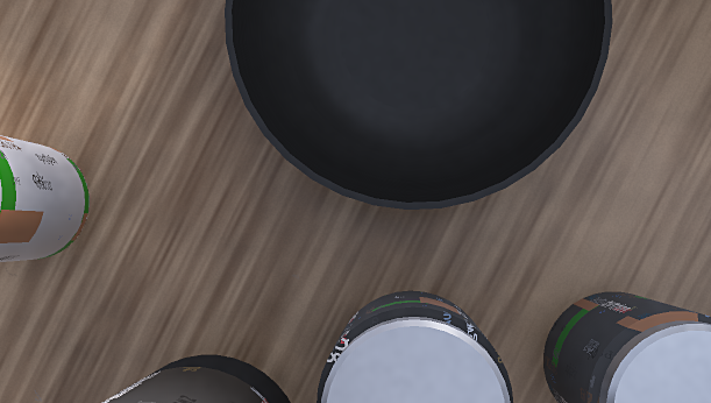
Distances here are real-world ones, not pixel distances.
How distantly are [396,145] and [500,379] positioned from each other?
0.468ft

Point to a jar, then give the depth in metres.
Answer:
(667, 394), 0.319 metres

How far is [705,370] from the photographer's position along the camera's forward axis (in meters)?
0.319

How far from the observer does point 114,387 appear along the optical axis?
459mm

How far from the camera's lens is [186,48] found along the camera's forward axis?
462 millimetres

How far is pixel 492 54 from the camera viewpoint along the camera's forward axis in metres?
0.451

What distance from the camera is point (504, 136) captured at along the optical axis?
434 mm

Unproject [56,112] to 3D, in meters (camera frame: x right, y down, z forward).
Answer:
(-0.140, -0.042, 0.464)

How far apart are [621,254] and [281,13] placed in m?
0.187

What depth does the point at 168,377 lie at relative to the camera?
386mm

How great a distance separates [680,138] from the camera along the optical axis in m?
0.451

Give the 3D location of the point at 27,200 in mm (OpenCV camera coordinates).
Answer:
(-126, 0, 381)

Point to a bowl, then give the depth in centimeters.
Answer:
(418,61), 45.3 centimeters

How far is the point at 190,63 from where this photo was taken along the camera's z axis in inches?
18.18
